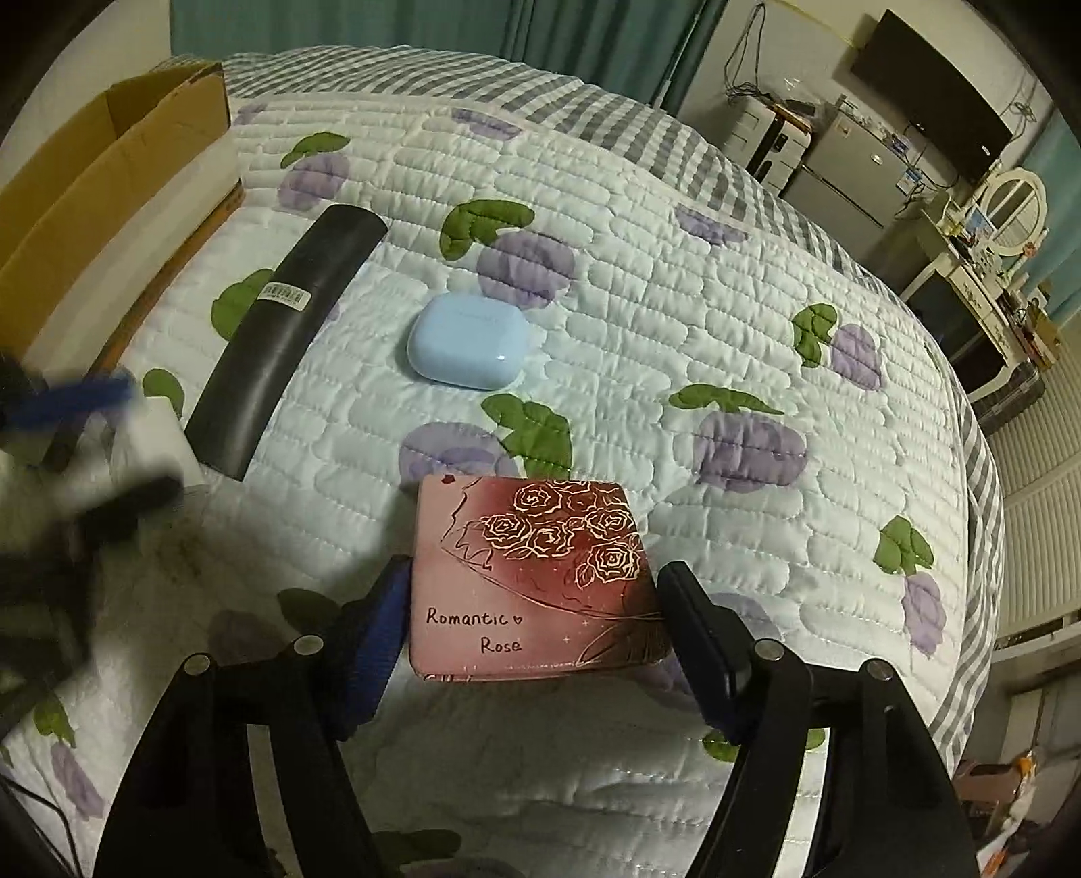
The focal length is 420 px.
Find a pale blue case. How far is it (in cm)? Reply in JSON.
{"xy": [467, 340], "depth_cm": 16.2}
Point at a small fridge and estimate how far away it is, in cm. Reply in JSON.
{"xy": [846, 187], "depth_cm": 96.7}
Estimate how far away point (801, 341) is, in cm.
19.1
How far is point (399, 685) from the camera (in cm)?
12.5
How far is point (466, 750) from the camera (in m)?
0.105
